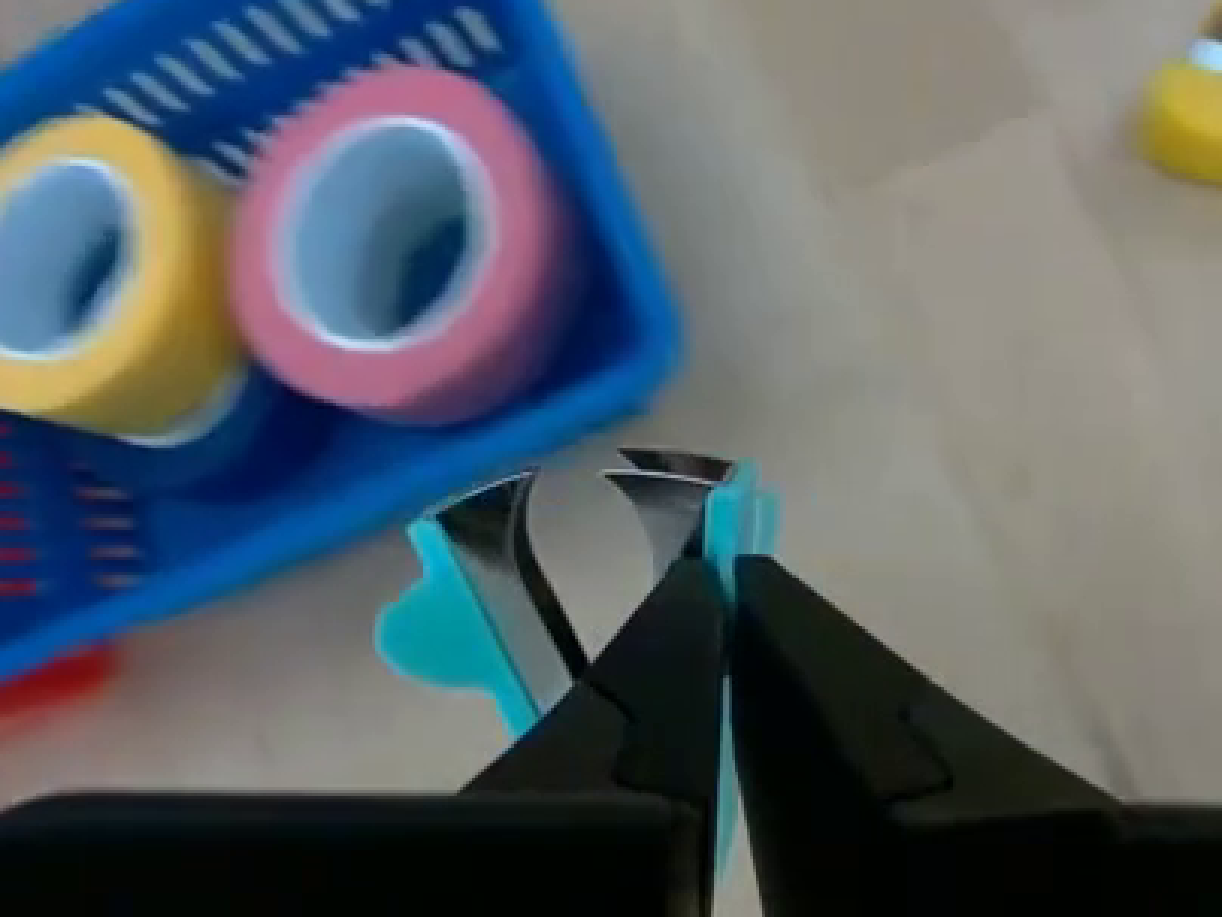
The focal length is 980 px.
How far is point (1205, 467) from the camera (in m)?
0.175
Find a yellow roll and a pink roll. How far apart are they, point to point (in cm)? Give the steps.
Yellow roll: pixel (83, 340), depth ≈ 18.4 cm
Pink roll: pixel (406, 158), depth ≈ 17.9 cm
Gap in the image plane ≈ 7.1 cm
Depth gap = 18.4 − 17.9 = 0.5 cm
Total distance = √(gap in the image plane² + depth gap²) = √(7.1² + 0.5²) = 7.1 cm
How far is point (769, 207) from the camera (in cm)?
20.6
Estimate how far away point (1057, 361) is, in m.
0.185
